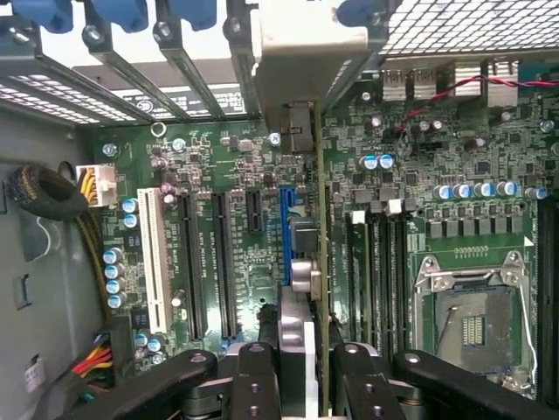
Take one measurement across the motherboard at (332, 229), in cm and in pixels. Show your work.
Actual span: about 27.6 cm
Edge pixels: (101, 216), (537, 242)
Span in the image = sqrt((537 - 101)^2 + (242 - 216)^2) = 437 px
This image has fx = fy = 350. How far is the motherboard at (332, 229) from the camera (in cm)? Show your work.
Depth = focal length * actual span / span in the image = 350 * 27.6 / 437 = 22.1 cm
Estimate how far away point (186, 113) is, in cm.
18.9
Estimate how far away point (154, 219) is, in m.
0.20
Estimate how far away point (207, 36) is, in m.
0.10
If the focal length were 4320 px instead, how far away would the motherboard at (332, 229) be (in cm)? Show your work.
Depth = focal length * actual span / span in the image = 4320 * 27.6 / 437 = 272.8 cm
